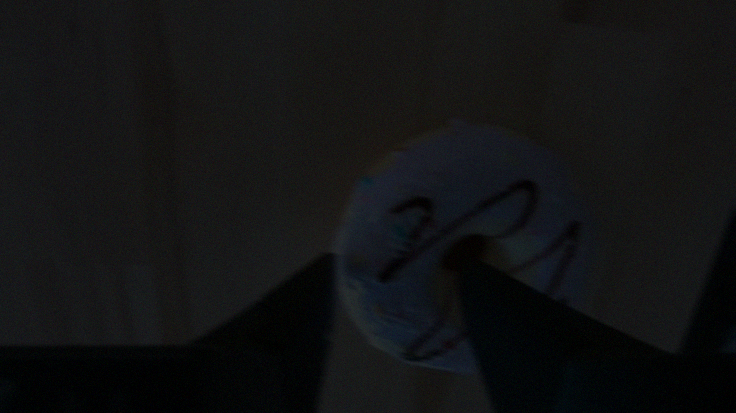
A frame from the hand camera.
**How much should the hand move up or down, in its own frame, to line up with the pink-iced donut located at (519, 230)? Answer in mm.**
up: 11 millimetres

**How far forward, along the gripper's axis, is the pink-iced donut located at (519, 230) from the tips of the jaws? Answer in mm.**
around 7 millimetres

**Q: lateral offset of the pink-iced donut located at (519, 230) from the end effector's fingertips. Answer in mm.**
right: 35 millimetres

